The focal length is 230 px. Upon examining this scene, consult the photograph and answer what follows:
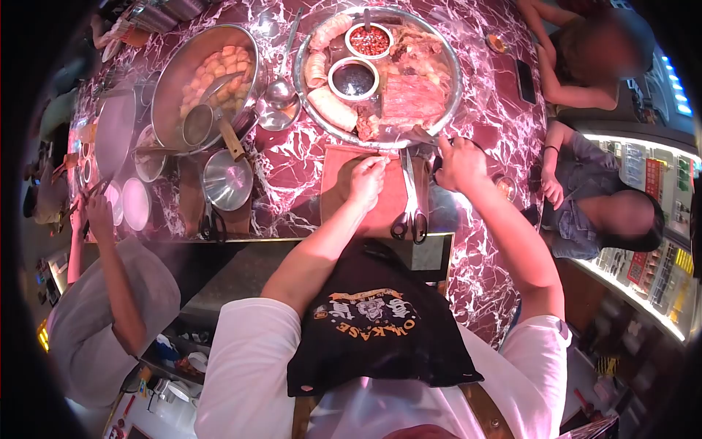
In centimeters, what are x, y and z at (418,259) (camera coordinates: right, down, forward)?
(37.8, 21.6, 154.9)

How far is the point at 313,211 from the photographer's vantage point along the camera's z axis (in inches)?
22.31

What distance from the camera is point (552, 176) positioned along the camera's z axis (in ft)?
1.643

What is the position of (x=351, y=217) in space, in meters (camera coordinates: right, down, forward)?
(-0.027, -0.024, 0.457)

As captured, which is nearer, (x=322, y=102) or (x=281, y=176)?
(x=322, y=102)

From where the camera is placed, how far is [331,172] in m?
0.539

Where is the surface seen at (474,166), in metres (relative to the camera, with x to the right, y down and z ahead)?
(0.203, -0.115, 0.368)

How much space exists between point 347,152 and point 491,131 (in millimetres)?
424

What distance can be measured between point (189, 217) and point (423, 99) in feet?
2.407

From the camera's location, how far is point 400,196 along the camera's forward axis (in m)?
0.572

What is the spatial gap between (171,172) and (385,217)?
2.245ft

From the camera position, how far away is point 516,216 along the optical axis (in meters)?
0.325

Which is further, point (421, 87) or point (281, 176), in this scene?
point (281, 176)

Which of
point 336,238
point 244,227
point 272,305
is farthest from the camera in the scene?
point 244,227

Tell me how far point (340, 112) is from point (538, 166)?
66.7 cm

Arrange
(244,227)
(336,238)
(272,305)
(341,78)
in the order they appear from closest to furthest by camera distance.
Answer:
1. (272,305)
2. (336,238)
3. (341,78)
4. (244,227)

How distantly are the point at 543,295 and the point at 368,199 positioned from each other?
0.388 metres

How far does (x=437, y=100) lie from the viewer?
0.476m

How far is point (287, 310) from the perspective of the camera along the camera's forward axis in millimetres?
299

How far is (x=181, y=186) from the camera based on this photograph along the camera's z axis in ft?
1.683

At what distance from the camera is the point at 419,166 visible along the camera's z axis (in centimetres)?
53.6

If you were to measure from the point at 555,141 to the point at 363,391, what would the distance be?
0.891m
